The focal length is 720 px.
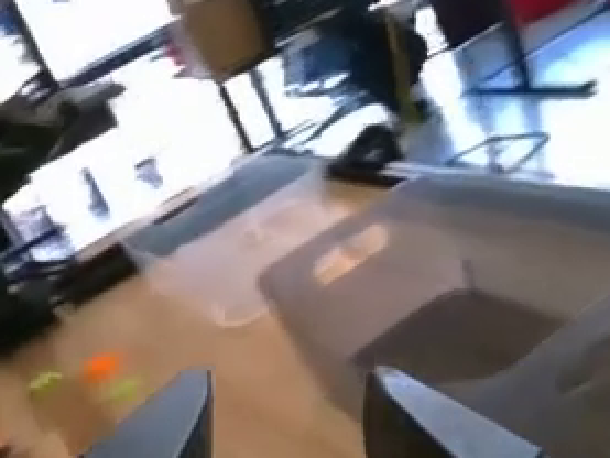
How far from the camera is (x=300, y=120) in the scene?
2936 millimetres

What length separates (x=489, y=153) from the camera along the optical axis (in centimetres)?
310.3

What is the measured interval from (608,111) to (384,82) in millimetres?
974

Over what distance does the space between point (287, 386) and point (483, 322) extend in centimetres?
12.8

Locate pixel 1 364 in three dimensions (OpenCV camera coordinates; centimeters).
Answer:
(-30.2, 13.4, 67.4)

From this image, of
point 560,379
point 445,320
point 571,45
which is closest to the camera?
point 560,379

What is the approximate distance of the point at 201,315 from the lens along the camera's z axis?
595mm

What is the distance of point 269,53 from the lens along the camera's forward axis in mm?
2493

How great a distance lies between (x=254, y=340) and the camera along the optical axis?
0.531 m

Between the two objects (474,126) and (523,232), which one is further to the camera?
(474,126)

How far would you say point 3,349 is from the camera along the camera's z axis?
702mm

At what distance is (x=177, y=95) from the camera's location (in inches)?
111.62

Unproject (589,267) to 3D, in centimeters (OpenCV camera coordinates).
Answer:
(14.8, 2.1, 39.3)

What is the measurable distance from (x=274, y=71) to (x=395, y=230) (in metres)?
2.490

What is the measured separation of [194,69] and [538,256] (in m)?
2.164

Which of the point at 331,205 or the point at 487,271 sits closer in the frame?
the point at 487,271

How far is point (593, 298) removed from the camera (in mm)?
399

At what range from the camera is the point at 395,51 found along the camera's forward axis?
105.71 inches

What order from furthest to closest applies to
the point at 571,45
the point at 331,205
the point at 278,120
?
the point at 571,45 → the point at 278,120 → the point at 331,205

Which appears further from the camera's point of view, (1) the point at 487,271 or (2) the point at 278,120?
(2) the point at 278,120

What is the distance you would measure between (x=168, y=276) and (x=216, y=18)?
1.945 m

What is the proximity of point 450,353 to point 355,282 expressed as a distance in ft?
0.236

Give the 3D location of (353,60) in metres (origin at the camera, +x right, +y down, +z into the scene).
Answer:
(0.169, -0.622, 2.732)
